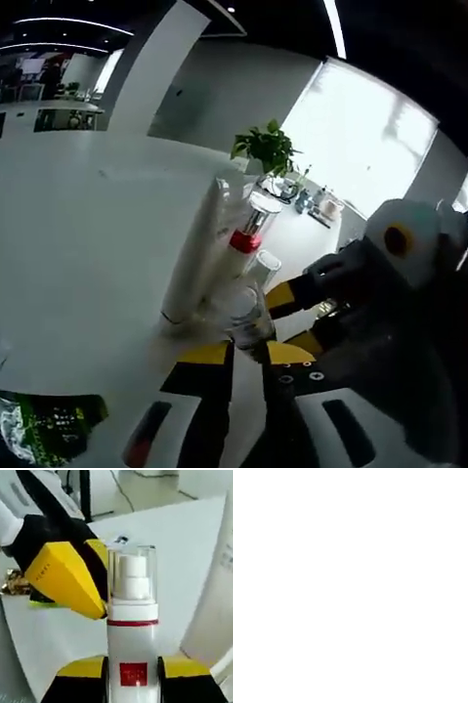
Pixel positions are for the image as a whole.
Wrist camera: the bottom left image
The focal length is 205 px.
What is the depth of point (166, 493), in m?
2.774
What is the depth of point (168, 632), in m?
0.240
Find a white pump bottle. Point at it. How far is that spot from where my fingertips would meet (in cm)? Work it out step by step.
Where the fingertips would meet: pixel (151, 651), depth ~ 12.8 cm
White pump bottle: pixel (132, 659), depth ~ 10.4 cm
Ahead = object depth - fingertip depth = 10.4 - 12.8 = -2.4 cm
Right of the fingertips ~ -1.2 cm
Down from the fingertips ~ -0.6 cm
Distance = sqrt(ahead**2 + right**2 + down**2) = sqrt((-2.4)**2 + (-1.2)**2 + (-0.6)**2) = 2.7 cm
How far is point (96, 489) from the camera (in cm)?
186.4
